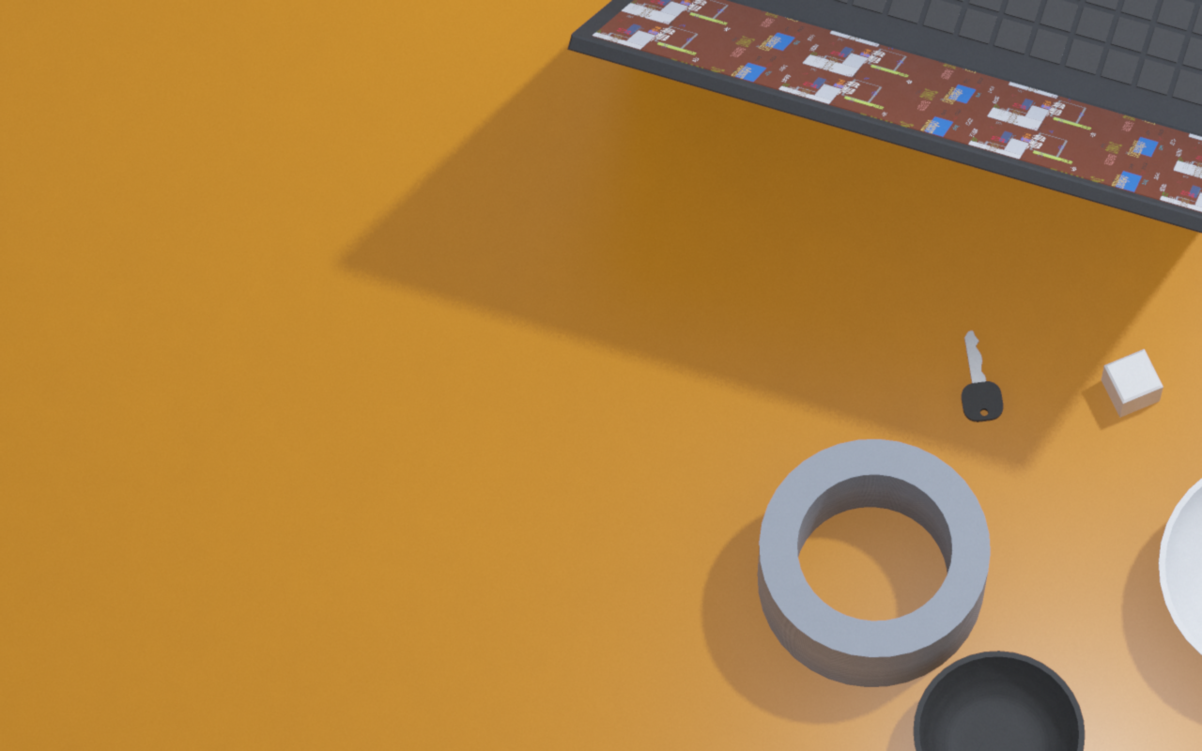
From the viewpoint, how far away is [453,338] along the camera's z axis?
278.7 centimetres

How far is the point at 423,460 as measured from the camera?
2763 mm

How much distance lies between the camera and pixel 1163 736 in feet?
8.885

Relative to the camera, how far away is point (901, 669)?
106.21 inches

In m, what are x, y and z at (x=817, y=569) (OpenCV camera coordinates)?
(0.108, 0.097, 2.741)

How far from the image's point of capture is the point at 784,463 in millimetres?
2761

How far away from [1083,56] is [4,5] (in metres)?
0.559

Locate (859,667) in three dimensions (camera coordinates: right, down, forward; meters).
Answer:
(0.127, 0.143, 2.692)

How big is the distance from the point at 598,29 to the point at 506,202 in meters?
0.162

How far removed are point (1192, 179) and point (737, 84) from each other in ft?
0.763

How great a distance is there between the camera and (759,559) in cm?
270.6

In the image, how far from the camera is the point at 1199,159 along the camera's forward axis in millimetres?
2745

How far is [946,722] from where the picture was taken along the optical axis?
2.705 meters

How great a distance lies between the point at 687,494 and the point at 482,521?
0.104 meters

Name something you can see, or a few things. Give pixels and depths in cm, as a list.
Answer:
- cube (1132, 383): 275.1 cm
